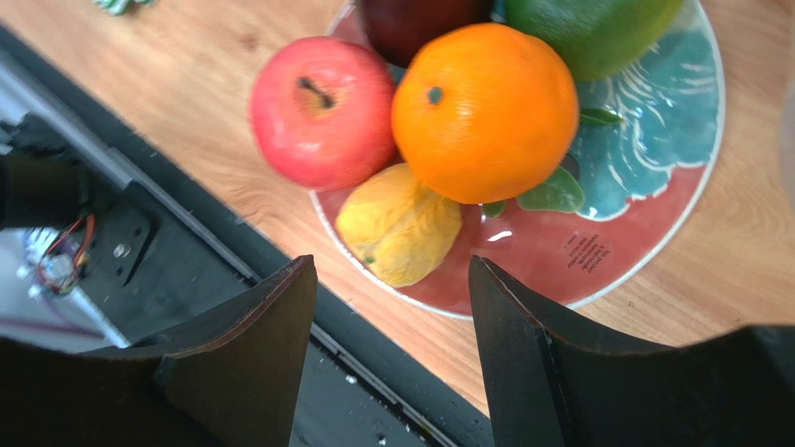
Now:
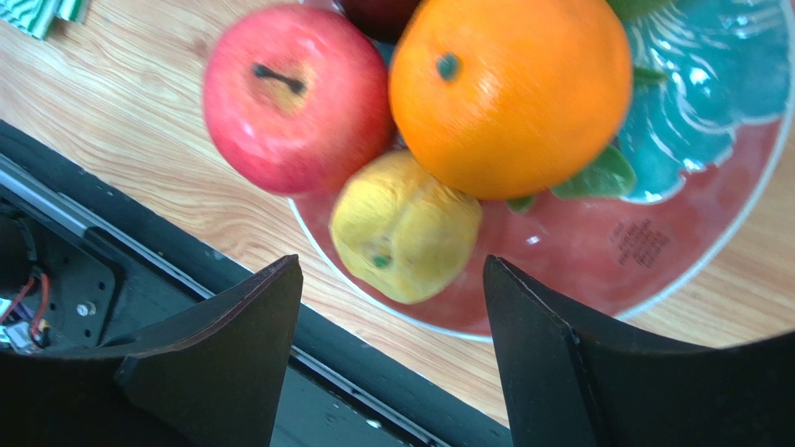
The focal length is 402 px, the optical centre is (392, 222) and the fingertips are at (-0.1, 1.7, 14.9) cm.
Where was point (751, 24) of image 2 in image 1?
[693, 87]
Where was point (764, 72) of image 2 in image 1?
[698, 128]
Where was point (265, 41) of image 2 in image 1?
[306, 60]
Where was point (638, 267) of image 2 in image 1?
[582, 272]
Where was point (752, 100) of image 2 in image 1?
[687, 148]
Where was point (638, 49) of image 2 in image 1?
[607, 94]
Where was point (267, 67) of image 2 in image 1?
[305, 82]
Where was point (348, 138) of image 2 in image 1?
[361, 147]
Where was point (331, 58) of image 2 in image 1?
[354, 84]
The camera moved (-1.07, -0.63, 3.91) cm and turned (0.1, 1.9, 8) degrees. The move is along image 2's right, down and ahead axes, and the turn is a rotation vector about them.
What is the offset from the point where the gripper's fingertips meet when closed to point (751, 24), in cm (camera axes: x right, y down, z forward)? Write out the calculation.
Match in image 1: (693, 87)
Lens distortion: small
Corrected for the turn = (693, 87) rotated by (-0.1, -1.9, -8) degrees = (652, 52)
Disparity in x = 652 - 751 = -99 px
Pixels from centre = 652 - 392 = 260 px
Depth = (focal length × move right - pixels from centre × move ahead) / disparity = (402 × (-1.07) - 260 × 3.91) / (-99) = (-430.14 - 1016.6) / (-99) = -1446.74 / (-99) = 14.6 cm
Right of the camera ≈ 13.2 cm
Down from the camera ≈ -7.3 cm
Offset = (right, down, depth) - fingertips = (13.2, -7.3, 14.6) - (-0.1, 1.7, 14.9) = (13.3, -9.0, -0.3) cm
Is that point where the fingertips would close? no
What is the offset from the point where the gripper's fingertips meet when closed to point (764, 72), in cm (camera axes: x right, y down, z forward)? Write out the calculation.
Match in image 1: (698, 128)
Lens distortion: small
Corrected for the turn = (698, 128) rotated by (-0.1, -1.9, -8) degrees = (662, 91)
Disparity in x = 662 - 764 = -102 px
Pixels from centre = 662 - 392 = 270 px
Depth = (focal length × move right - pixels from centre × move ahead) / disparity = (402 × (-1.07) - 270 × 3.91) / (-102) = (-430.14 - 1055.7) / (-102) = -1485.84 / (-102) = 14.6 cm
Right of the camera ≈ 13.7 cm
Down from the camera ≈ -5.5 cm
Offset = (right, down, depth) - fingertips = (13.7, -5.5, 14.6) - (-0.1, 1.7, 14.9) = (13.8, -7.2, -0.3) cm
Is that point where the fingertips would close? no
